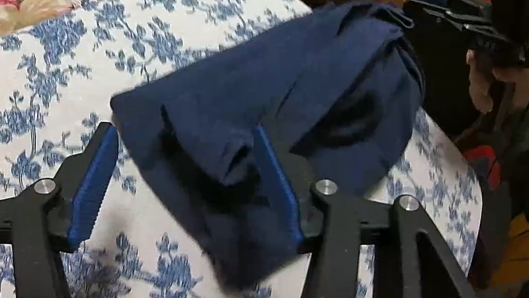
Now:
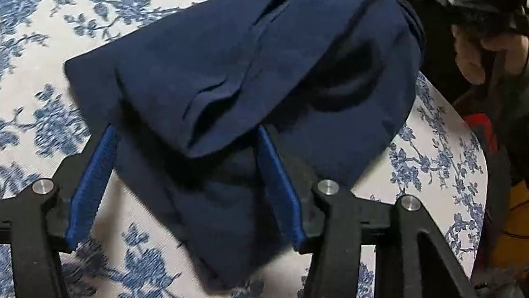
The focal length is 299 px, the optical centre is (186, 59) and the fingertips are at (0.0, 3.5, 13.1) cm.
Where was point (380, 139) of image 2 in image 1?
[377, 174]
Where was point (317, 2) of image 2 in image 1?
[333, 58]
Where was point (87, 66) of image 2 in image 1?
[133, 102]
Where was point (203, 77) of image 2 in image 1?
[239, 118]
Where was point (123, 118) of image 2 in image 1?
[162, 148]
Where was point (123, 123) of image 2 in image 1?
[163, 152]
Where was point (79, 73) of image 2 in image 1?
[124, 107]
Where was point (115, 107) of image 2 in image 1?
[154, 137]
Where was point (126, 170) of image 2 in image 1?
[162, 190]
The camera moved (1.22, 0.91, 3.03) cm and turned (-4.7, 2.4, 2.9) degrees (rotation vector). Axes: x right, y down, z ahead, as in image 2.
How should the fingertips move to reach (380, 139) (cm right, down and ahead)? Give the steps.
Match in image 1: (377, 174)
Lens distortion: too large to triangulate
Depth by eye ≈ 15.1 cm
Right of the camera ≈ 11.9 cm
Down from the camera ≈ 4.9 cm
From the fingertips = (right, down, depth) - fingertips = (11.9, 4.9, 15.1) - (0.0, 3.5, 13.1) = (11.9, 1.4, 2.0) cm
Between the fingers? no
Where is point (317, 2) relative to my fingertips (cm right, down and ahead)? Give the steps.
Match in image 1: (333, 58)
Lens distortion: too large to triangulate
Depth by eye ≈ 14.6 cm
Right of the camera ≈ 7.0 cm
Down from the camera ≈ -3.1 cm
From the fingertips = (right, down, depth) - fingertips = (7.0, -3.1, 14.6) - (0.0, 3.5, 13.1) = (7.0, -6.6, 1.5) cm
Between the fingers? no
